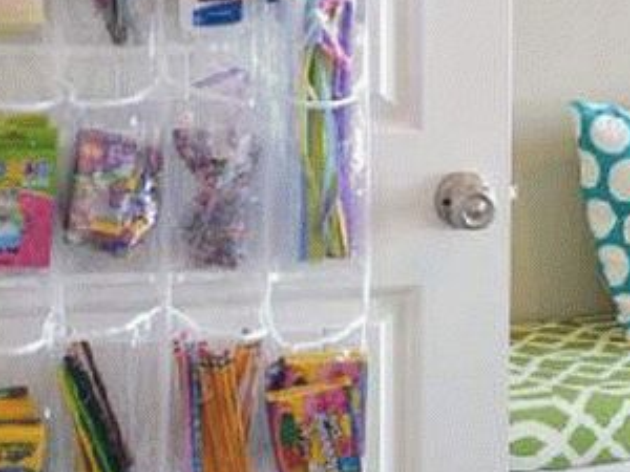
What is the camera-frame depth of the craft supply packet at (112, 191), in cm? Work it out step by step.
Edges: (112, 132), (112, 256)
Actual span parallel to the image plane ≈ 13.4 cm
Apparent span = 256 - 132 = 124 px
Focal length ≈ 1910 px
Distance from the camera = focal length * actual span / apparent span = 1910 * 13.4 / 124 = 206.4 cm
